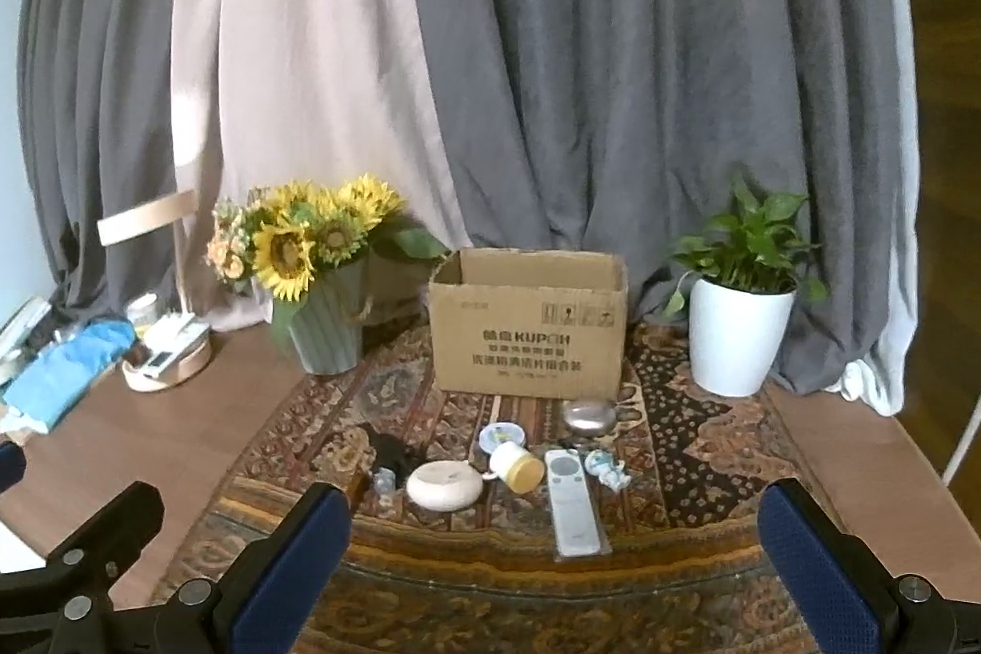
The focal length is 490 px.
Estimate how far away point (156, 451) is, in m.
0.472
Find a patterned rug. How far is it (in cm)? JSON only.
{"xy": [546, 600], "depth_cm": 35.1}
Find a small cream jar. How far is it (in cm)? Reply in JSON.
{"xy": [500, 435], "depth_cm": 51.9}
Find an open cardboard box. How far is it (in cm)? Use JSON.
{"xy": [530, 330], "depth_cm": 56.5}
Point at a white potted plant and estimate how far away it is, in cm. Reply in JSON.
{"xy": [738, 336], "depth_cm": 57.2}
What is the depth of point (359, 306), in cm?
63.9
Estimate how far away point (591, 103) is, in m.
0.631
